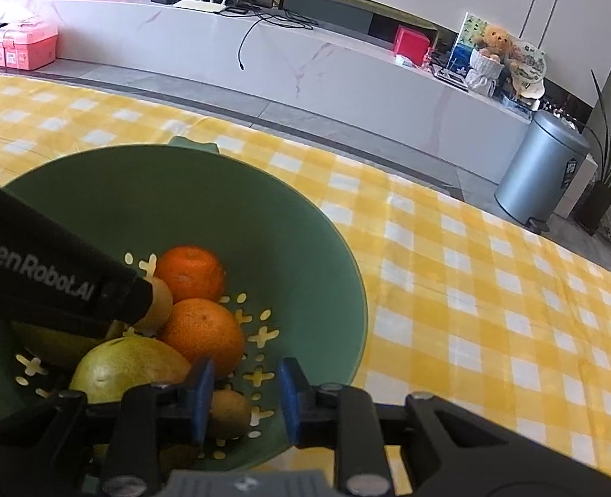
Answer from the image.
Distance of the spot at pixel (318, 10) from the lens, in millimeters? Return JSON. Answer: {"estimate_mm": 1614}
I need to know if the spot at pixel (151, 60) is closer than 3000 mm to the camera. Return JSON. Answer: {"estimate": true}
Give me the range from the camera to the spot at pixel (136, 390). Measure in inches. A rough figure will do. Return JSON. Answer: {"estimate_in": 3}
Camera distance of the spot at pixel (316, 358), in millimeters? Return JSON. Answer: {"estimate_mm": 194}
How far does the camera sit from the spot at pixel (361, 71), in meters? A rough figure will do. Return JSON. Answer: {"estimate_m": 1.46}
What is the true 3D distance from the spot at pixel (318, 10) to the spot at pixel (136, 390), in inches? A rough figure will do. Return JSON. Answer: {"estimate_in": 74}
